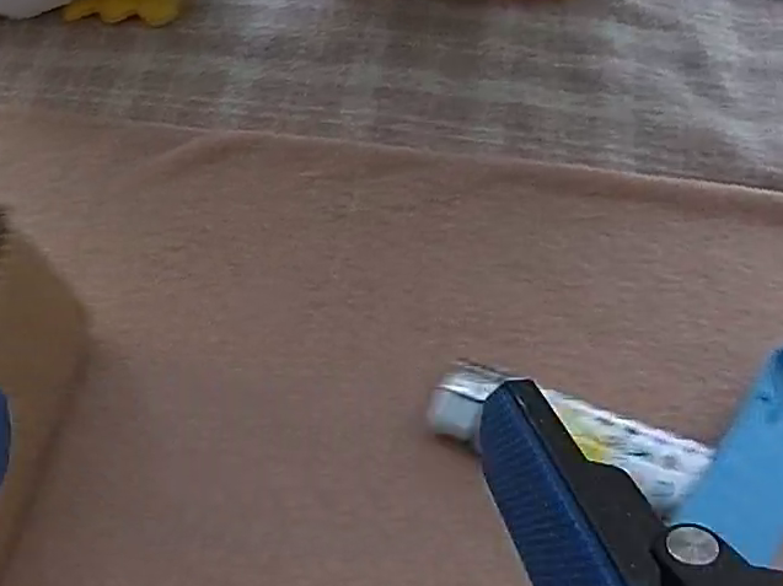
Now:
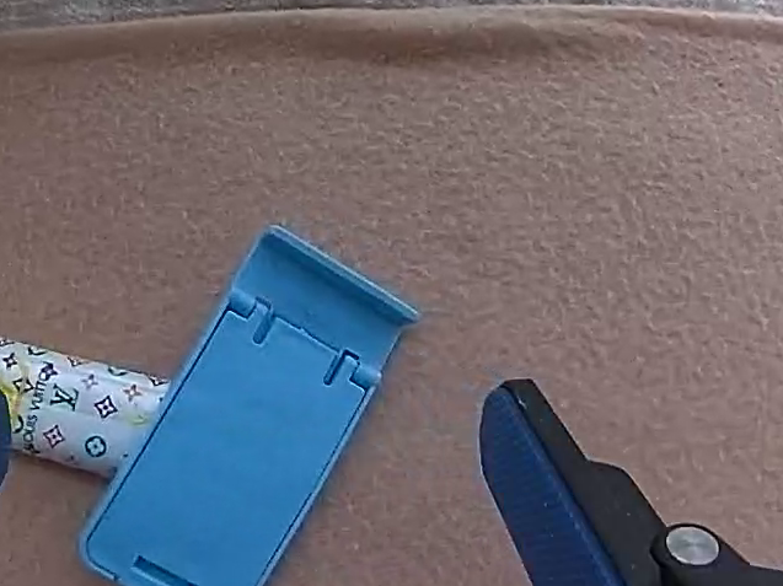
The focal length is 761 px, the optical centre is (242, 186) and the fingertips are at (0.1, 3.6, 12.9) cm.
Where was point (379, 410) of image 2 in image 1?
out of view
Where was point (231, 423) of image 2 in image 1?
[748, 477]
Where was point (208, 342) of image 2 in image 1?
[740, 421]
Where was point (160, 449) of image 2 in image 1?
[707, 492]
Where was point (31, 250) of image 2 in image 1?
[599, 340]
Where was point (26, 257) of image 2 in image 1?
[595, 345]
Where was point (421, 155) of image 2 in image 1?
out of view
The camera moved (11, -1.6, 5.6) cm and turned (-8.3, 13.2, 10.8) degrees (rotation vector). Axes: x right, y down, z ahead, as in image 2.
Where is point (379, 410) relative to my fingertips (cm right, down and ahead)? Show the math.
Match in image 1: out of view, so can't triangulate
Depth by eye ≈ 15.1 cm
Right of the camera ≈ 2.8 cm
Down from the camera ≈ 4.6 cm
Offset = (right, down, depth) - fingertips = (2.8, 4.6, 15.1) - (0.1, 3.6, 12.9) = (2.7, 1.0, 2.2) cm
If I closed now, would that point be between the fingertips? no
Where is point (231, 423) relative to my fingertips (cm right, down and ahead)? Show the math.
Match in image 1: (748, 477)
Lens distortion: too large to triangulate
Depth by eye ≈ 14.2 cm
Right of the camera ≈ -0.2 cm
Down from the camera ≈ 4.6 cm
Offset = (right, down, depth) - fingertips = (-0.2, 4.6, 14.2) - (0.1, 3.6, 12.9) = (-0.3, 1.0, 1.3) cm
If I closed now, would that point be between the fingertips? maybe
